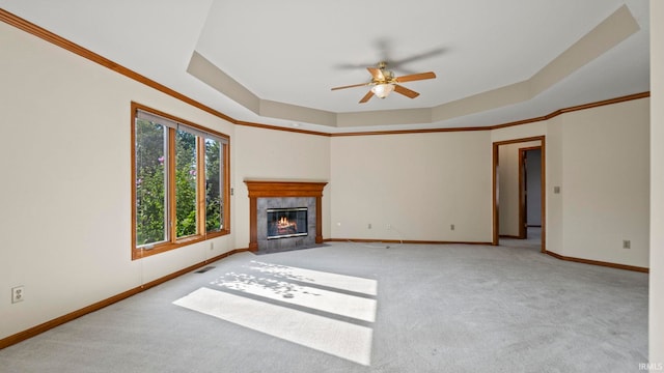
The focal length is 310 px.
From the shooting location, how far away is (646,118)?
4.16 meters

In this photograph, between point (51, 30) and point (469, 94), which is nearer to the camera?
point (51, 30)

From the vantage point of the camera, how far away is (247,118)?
538 cm

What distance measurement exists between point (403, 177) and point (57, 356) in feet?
18.8

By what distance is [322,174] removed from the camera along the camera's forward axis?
6.65 metres

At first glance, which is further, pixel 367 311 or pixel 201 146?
pixel 201 146

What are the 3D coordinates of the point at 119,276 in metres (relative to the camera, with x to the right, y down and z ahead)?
(-2.15, 0.91, 3.11)

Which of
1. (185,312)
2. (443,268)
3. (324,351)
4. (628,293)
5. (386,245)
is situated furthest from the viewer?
(386,245)

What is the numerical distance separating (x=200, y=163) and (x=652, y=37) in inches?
188

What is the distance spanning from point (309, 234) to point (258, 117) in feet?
8.39

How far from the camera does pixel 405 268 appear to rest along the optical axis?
4.35 metres

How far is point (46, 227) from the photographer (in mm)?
2461

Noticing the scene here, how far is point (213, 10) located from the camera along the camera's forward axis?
2.60 meters

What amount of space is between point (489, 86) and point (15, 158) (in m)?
5.48

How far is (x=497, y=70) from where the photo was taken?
13.3 feet

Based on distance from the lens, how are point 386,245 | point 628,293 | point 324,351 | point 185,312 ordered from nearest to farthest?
point 324,351 → point 185,312 → point 628,293 → point 386,245

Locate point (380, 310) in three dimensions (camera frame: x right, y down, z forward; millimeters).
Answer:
(447, 1148, 2842)

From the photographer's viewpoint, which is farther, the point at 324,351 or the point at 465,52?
the point at 465,52

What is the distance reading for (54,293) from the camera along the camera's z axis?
98.7 inches

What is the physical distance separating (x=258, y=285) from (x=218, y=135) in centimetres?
262

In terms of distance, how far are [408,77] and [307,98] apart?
7.38 ft

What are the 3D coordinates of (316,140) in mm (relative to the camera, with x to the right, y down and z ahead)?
(-322, -988, 6566)

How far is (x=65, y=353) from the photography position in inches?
81.9
